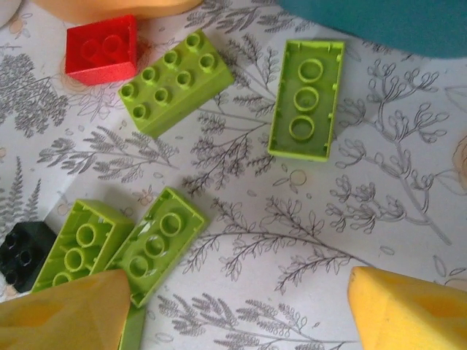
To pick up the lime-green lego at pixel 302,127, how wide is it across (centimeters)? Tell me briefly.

3.1 cm or so.

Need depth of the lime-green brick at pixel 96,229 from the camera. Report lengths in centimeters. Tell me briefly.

Estimated at 16.3 cm.

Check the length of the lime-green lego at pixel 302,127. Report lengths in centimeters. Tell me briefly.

It comes to about 6.5 cm.

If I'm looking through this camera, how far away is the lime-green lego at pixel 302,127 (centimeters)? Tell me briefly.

The camera is 15.3 cm from the lime-green lego at pixel 302,127.

